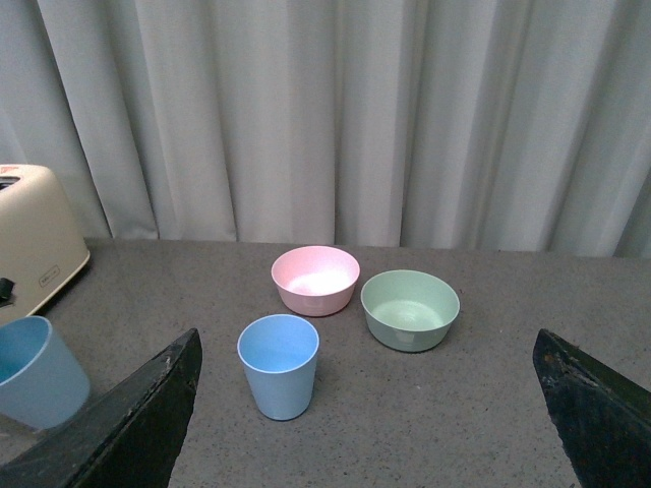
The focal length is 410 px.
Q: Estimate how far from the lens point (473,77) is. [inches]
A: Roughly 21.9 in
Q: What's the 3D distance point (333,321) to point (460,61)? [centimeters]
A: Roughly 39.8 cm
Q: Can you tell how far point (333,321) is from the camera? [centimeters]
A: Roughly 52.4 cm
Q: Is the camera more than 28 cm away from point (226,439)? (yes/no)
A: Yes
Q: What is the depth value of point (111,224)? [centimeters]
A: Roughly 69.9 cm
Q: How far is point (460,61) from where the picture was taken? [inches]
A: Roughly 22.0 in
